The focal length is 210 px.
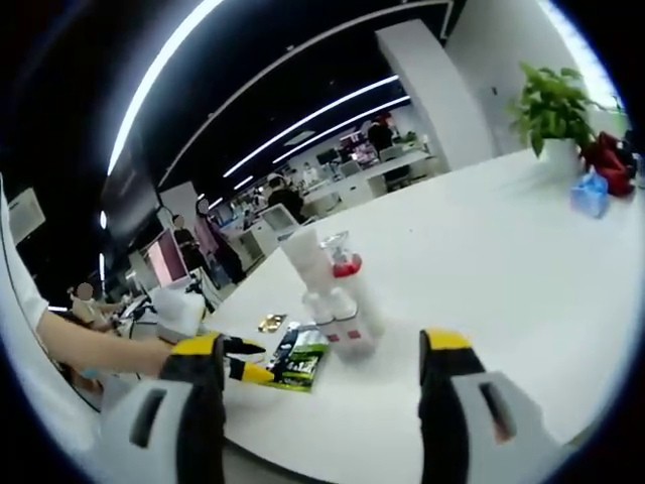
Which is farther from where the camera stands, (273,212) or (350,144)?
(350,144)

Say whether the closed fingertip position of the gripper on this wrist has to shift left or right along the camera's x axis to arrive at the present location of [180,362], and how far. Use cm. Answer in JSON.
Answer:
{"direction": "left", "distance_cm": 7.5}

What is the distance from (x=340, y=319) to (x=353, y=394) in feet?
0.347

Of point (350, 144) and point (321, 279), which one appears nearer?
point (321, 279)

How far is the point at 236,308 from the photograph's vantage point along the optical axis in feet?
2.109

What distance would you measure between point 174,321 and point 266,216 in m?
2.416

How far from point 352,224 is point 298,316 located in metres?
0.545

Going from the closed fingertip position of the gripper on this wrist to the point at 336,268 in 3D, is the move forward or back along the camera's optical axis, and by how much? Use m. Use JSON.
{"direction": "forward", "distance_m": 0.150}

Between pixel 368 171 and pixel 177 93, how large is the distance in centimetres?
293.8

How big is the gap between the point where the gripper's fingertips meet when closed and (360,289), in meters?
0.147

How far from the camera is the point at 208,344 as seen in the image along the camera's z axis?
88 mm

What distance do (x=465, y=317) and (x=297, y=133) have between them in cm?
526.1

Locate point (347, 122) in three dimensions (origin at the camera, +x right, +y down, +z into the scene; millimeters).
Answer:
(638, -2862, 4508)

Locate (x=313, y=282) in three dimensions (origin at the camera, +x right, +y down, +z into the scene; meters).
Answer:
(-0.010, 0.060, 0.298)

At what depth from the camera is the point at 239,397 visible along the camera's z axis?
0.271 meters

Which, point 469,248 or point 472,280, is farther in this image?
point 469,248

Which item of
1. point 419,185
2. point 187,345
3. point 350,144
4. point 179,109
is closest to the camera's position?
point 187,345

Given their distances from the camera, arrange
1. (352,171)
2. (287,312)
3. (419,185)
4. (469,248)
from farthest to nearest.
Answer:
(352,171)
(419,185)
(287,312)
(469,248)

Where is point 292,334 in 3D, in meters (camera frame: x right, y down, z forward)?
(-0.055, 0.184, 0.386)

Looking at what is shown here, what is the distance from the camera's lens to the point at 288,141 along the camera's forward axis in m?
4.781

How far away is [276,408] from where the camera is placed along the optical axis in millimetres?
230

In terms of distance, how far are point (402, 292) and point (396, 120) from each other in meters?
5.561

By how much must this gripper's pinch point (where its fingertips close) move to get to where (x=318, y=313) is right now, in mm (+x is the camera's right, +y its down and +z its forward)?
(-14, 35, 128)

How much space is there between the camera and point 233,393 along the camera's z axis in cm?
28.4

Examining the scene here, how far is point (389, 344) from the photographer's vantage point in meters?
0.266

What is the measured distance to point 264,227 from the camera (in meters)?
3.074

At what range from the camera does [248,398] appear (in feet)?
0.865
